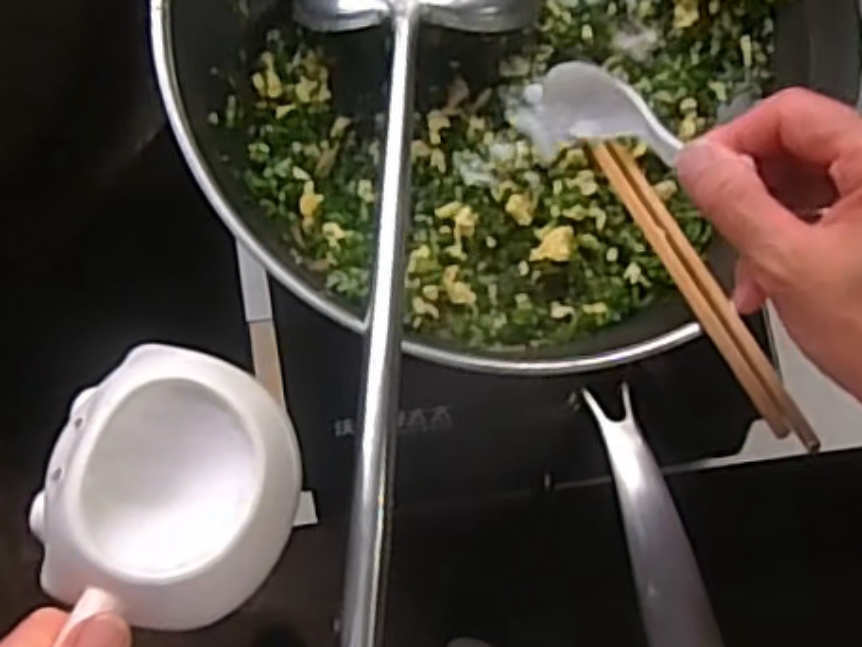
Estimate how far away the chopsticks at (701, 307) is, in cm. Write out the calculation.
Edges: (603, 143), (806, 451)
Real size ≈ 17.3 cm
Size in pixels = √((806 - 603)² + (451 - 143)²) = 369 px
Focal length ≈ 1060 px
Depth = focal length · real size / size in pixels = 1060 · 17.3 / 369 = 49.7 cm
